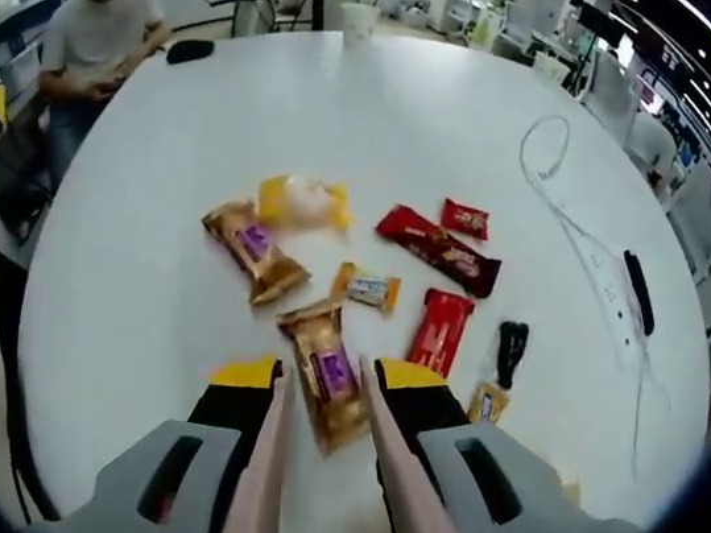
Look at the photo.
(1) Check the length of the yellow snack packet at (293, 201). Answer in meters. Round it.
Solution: 0.07 m
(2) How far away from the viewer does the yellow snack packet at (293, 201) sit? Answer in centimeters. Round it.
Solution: 19 cm
